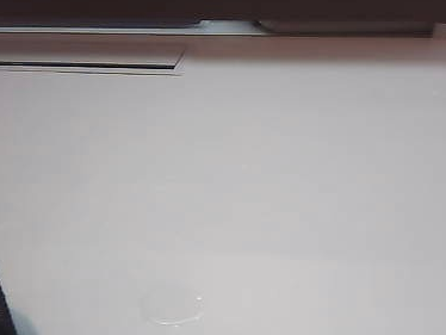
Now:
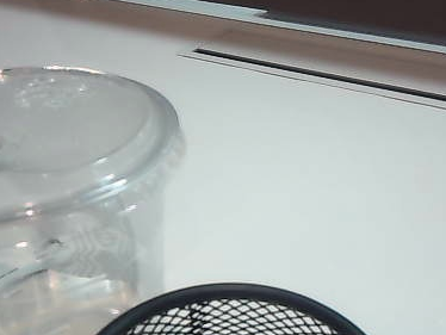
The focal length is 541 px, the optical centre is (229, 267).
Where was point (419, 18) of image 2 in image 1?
[81, 6]
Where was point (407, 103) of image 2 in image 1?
[77, 73]
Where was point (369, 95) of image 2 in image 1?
[45, 73]
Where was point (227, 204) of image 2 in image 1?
out of view
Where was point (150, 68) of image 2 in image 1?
out of view
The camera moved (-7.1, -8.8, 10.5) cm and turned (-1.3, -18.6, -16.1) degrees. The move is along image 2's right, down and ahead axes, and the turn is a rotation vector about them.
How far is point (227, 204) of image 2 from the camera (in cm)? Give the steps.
Same point in image 1: out of view, so can't triangulate
Estimated depth ~ 38.7 cm
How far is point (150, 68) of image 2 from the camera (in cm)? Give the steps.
Same point in image 1: out of view, so can't triangulate
Estimated depth ~ 60.1 cm
